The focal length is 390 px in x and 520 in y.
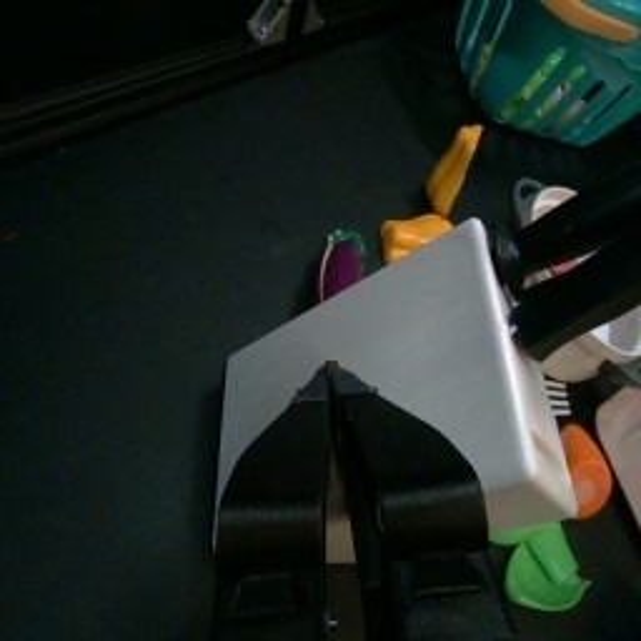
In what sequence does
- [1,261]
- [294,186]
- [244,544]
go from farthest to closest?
[294,186], [1,261], [244,544]

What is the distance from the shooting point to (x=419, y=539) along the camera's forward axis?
70 millimetres

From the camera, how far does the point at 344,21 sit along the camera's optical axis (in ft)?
1.306

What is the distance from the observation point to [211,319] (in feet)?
0.798

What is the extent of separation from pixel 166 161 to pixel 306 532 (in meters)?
0.260

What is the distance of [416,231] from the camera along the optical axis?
0.301 meters

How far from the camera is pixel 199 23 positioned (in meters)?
0.312

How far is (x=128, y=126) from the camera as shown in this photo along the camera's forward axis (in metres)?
0.278

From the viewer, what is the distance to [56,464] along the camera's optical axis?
19.1 centimetres

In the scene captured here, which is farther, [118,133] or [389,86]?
[389,86]

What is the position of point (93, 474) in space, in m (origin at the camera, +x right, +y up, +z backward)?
(-0.114, -0.057, -0.194)

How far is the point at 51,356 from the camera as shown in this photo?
0.208 metres

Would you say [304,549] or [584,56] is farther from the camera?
[584,56]

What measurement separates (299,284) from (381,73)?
0.738ft

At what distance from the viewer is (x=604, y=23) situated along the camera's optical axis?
1.032 feet

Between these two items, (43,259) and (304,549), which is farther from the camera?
(43,259)

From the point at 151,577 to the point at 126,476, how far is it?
0.128 ft

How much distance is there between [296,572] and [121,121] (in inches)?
11.24

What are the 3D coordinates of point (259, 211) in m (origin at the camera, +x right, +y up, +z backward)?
(-0.045, 0.061, -0.285)

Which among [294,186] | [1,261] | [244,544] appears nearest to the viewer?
[244,544]

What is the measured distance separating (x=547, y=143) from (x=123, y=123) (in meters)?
0.437

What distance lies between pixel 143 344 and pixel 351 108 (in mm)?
246

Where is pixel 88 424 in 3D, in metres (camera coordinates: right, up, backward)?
(-0.120, -0.039, -0.201)
